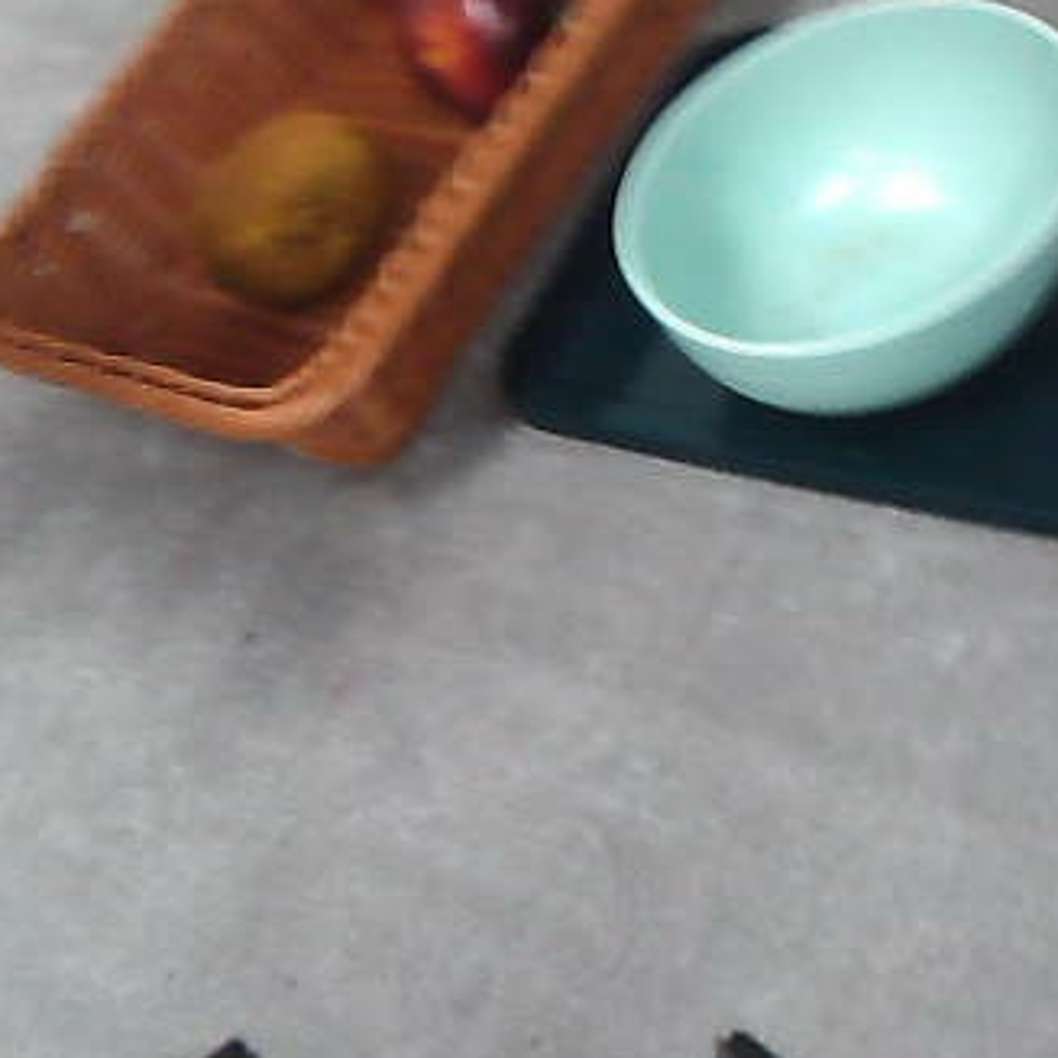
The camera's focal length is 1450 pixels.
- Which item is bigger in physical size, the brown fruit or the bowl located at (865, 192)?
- the bowl
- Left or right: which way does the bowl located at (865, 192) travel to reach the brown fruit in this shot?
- left
